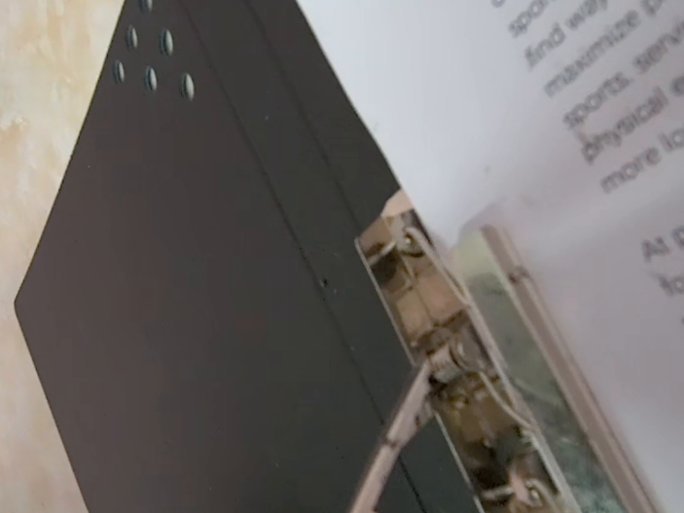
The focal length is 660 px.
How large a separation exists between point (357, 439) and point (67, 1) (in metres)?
0.181

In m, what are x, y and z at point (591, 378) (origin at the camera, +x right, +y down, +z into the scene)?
(0.041, 0.019, 0.111)

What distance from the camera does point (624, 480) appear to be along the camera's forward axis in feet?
0.356

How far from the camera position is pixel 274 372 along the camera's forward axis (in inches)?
6.98

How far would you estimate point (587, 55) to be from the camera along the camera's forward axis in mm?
104

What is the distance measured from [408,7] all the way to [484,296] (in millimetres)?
53

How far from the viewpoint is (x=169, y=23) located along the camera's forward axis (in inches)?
7.36

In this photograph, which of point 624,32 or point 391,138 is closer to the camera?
point 624,32

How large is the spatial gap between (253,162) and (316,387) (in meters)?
0.057

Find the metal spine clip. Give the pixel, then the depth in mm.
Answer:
(525, 422), 119 mm

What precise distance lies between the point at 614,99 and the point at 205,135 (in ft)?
0.373

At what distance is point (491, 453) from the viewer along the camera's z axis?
126 millimetres

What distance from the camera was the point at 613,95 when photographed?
10.2 centimetres

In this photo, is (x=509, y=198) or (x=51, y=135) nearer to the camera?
(x=509, y=198)

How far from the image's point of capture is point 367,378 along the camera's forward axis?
151 mm

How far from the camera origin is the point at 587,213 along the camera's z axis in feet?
0.351

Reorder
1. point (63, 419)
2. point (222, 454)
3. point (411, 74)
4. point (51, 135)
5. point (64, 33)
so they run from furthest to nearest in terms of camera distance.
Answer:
point (63, 419) > point (51, 135) > point (64, 33) > point (222, 454) > point (411, 74)

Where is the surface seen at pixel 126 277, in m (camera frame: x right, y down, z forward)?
(-0.081, 0.008, 0.237)
